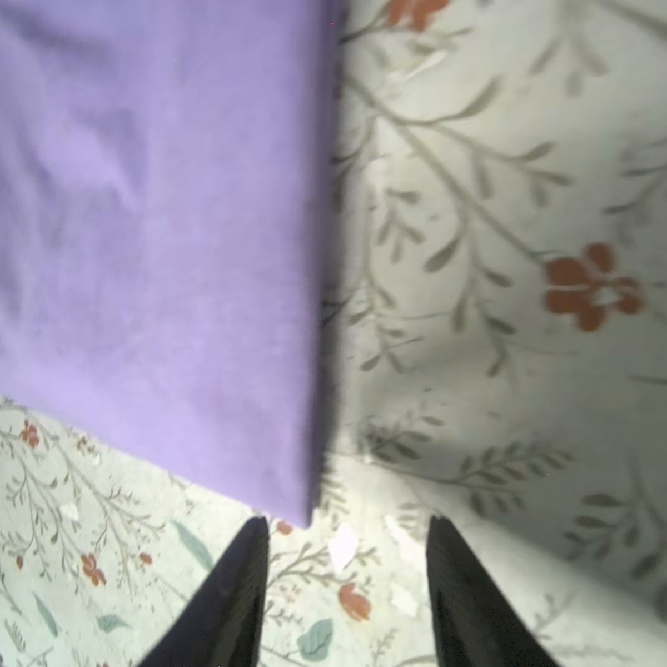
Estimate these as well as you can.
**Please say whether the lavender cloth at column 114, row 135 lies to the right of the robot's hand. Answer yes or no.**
no

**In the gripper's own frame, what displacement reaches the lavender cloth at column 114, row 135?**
left: 66 millimeters; up: 85 millimeters; forward: 59 millimeters

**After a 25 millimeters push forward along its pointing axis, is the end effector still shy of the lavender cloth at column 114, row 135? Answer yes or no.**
yes

